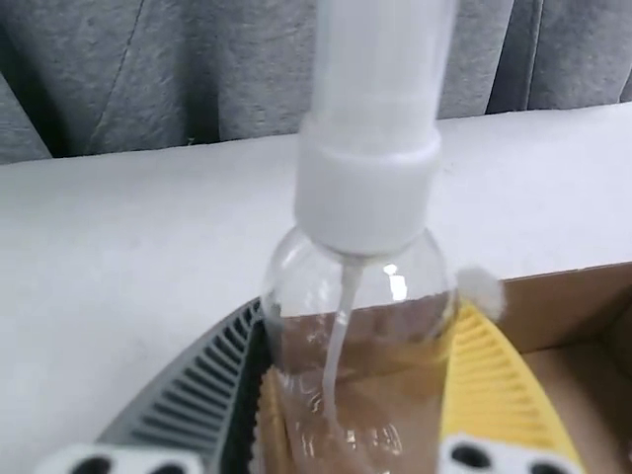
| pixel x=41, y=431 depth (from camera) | 6.3 inches |
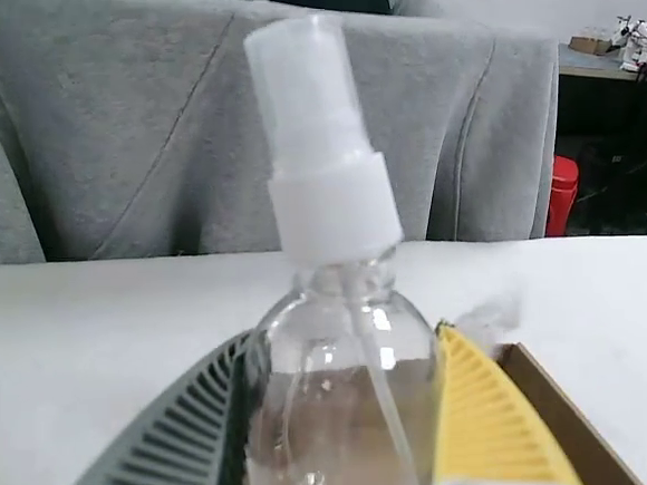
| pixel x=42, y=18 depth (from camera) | 11.7 inches |
